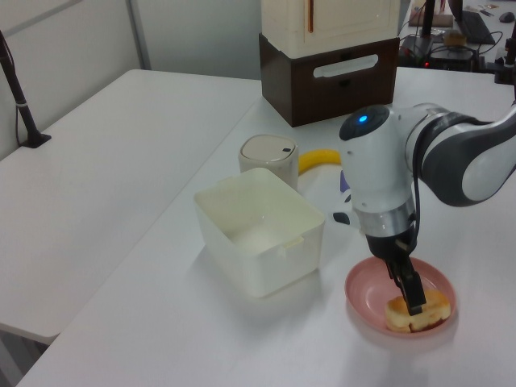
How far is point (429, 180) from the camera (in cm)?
62.6
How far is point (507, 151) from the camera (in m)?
0.590
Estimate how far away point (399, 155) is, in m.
0.656
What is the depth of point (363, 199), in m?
0.695
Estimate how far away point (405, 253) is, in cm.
74.4
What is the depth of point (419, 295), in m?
0.747
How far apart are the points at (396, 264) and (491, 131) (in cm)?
25.7
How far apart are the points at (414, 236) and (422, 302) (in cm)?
10.2
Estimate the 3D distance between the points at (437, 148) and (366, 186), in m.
0.106
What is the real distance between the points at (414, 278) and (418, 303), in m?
0.049
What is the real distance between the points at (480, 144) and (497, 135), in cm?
2.4
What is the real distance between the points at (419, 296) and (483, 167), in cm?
25.3
